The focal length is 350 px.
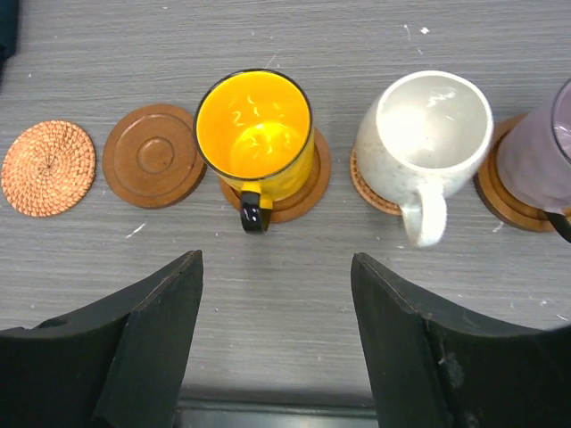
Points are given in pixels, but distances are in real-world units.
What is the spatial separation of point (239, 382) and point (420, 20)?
39.8cm

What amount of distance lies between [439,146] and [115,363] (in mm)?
277

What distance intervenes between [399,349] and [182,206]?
291 mm

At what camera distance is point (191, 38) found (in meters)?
0.382

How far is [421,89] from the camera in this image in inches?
10.15

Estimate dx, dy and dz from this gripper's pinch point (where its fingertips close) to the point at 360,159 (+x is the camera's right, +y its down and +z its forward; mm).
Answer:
(66, -65, 130)

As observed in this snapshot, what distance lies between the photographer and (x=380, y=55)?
355 millimetres

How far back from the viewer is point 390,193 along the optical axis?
0.274 meters

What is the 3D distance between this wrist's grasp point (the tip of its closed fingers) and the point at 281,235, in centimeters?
18.3

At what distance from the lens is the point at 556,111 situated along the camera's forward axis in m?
0.231

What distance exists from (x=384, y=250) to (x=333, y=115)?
141mm

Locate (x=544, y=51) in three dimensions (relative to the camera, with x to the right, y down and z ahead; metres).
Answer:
(0.257, -0.162, 0.338)

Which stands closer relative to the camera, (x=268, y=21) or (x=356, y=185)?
(x=356, y=185)

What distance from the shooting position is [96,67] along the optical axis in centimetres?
38.8

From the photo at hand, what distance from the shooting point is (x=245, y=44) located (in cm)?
37.4

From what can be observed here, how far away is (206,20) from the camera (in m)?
0.384

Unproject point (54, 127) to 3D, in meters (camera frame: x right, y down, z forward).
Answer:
(-0.244, -0.097, 0.374)

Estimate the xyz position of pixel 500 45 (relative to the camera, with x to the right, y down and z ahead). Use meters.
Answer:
(0.218, -0.172, 0.344)

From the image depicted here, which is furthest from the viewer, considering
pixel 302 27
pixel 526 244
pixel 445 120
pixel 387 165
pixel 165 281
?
pixel 302 27

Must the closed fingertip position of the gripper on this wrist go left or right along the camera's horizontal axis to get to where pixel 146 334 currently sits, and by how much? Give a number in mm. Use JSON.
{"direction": "left", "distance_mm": 32}

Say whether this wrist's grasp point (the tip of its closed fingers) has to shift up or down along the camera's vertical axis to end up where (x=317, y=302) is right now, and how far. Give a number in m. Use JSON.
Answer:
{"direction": "down", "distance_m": 0.059}

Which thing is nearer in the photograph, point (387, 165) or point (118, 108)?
point (387, 165)

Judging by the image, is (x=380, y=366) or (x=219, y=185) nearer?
(x=380, y=366)

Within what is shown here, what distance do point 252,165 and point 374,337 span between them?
24.4 centimetres

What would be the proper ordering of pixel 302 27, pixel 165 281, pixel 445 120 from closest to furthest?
pixel 165 281 → pixel 445 120 → pixel 302 27

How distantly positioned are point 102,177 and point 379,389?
1.140 feet

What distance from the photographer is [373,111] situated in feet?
0.833
